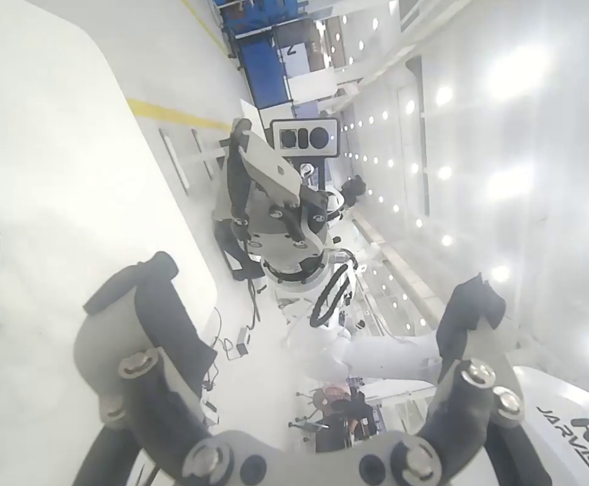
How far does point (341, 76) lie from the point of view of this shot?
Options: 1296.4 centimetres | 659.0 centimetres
659.0 centimetres
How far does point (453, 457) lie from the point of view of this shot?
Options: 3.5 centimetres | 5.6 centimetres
5.6 centimetres
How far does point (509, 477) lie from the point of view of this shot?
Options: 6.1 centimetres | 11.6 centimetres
6.1 centimetres
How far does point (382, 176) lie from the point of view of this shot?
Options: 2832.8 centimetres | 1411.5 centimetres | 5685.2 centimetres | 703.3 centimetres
703.3 centimetres
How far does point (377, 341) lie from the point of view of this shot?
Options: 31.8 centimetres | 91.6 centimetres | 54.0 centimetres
54.0 centimetres
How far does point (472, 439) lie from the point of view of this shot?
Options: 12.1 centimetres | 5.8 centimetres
5.8 centimetres
